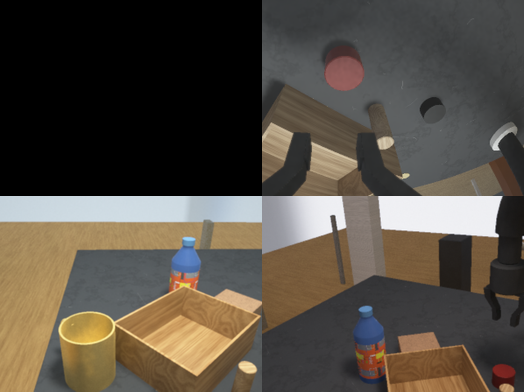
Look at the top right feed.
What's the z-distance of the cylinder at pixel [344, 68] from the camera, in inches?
About 8.3 in from the camera.

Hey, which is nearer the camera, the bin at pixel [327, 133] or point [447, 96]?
The bin at pixel [327, 133] is in front.

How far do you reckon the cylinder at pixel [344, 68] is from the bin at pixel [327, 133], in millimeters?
I get 91 mm.

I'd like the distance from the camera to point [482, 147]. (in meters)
Maybe 0.487 m.

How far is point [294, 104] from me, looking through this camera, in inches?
Somewhere near 8.8 in.

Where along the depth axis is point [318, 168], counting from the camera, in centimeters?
The depth is 36.8 cm.

